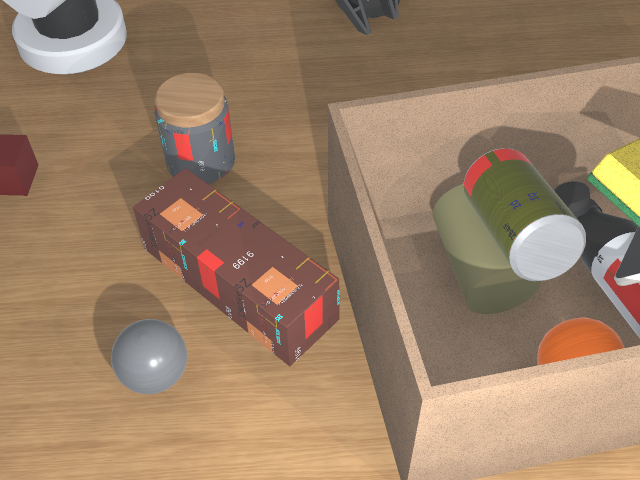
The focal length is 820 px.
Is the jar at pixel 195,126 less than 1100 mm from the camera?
yes
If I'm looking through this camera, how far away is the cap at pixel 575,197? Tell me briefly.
Approximately 810 mm.
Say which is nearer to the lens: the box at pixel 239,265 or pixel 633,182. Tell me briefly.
Pixel 633,182, I think.
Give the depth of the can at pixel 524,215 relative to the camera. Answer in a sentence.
It's about 663 mm away.
